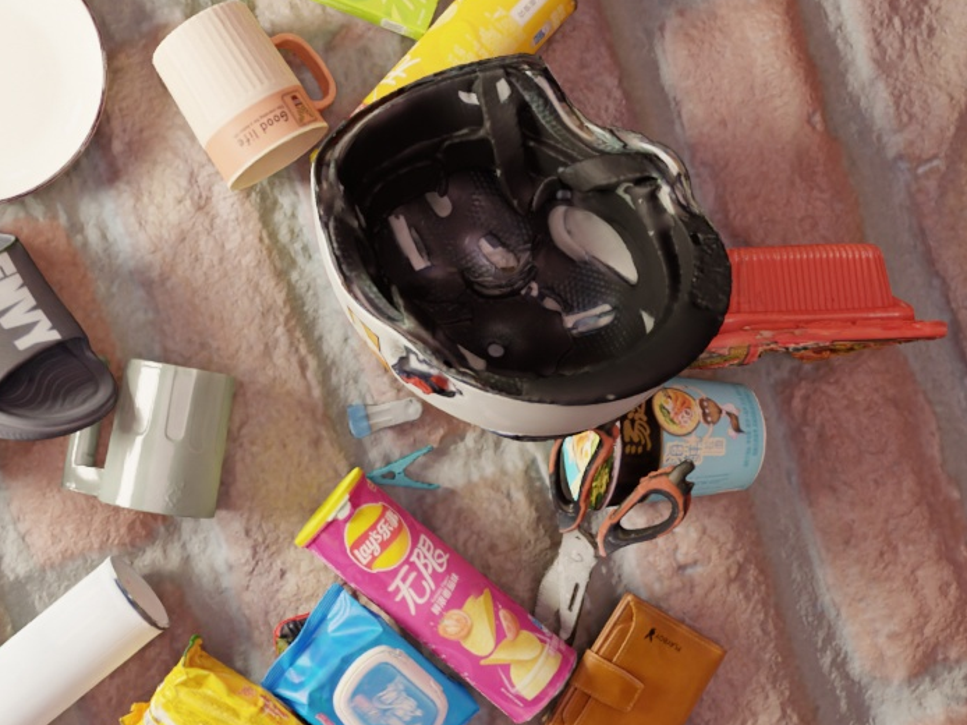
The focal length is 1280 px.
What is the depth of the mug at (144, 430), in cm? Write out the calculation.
Edge pixels: (68, 439), (222, 466)
True size across the view ≈ 11.2 cm
Size in pixels = sqrt((222 - 68)^2 + (466 - 439)^2) = 156 px
Distance from the camera = focal length * true size / size in pixels = 1280 * 11.2 / 156 = 91.9 cm
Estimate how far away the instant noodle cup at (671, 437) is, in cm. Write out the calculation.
Edge pixels: (557, 456), (765, 427)
True size across the view ≈ 15.1 cm
Size in pixels = sqrt((765 - 557)^2 + (456 - 427)^2) = 210 px
Distance from the camera = focal length * true size / size in pixels = 1280 * 15.1 / 210 = 92.0 cm
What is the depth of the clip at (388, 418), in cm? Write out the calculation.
Edge pixels: (347, 422), (422, 412)
True size across the view ≈ 5.6 cm
Size in pixels = sqrt((422 - 347)^2 + (422 - 412)^2) = 76 px
Distance from the camera = focal length * true size / size in pixels = 1280 * 5.6 / 76 = 94.3 cm
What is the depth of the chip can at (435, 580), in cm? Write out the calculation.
Edge pixels: (322, 502), (555, 698)
True size across the view ≈ 22.0 cm
Size in pixels = sqrt((555 - 322)^2 + (698 - 502)^2) = 304 px
Distance from the camera = focal length * true size / size in pixels = 1280 * 22.0 / 304 = 92.6 cm
